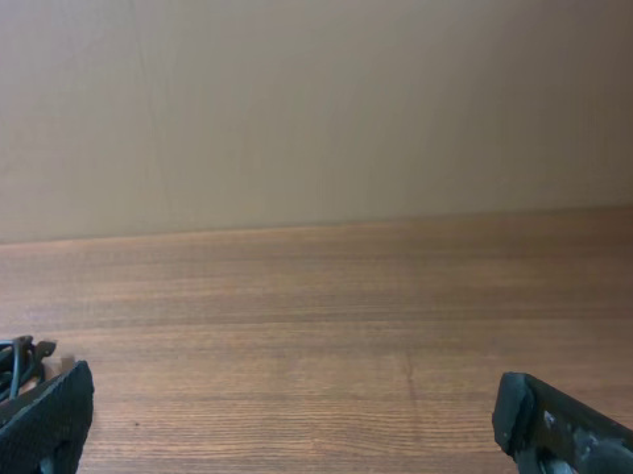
[request] Distance of the plain beige wall seen at (305, 107) from the lens? I need it in inches. Round it. Digits only. If something is missing from the image, reply "None".
[reply] 22
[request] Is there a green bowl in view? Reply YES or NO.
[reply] NO
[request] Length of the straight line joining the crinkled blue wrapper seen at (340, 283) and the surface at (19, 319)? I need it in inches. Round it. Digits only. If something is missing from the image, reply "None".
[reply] None
